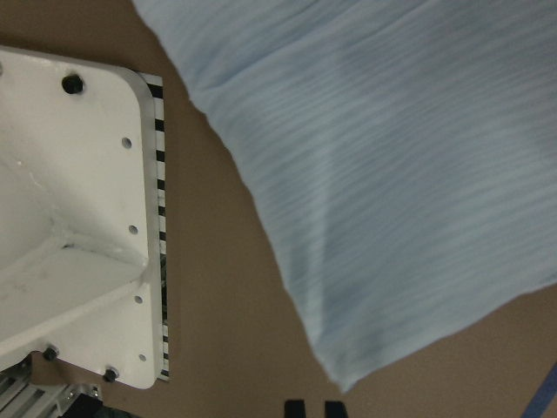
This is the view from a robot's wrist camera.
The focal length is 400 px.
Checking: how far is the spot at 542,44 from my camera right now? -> 0.173 m.
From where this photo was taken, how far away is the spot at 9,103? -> 0.259 m.
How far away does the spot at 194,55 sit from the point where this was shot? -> 0.215 m.
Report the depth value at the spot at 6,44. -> 0.253 m.
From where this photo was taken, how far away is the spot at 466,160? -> 0.200 m.
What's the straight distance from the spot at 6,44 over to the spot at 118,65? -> 0.082 m.
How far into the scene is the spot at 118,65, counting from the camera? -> 0.237 m.
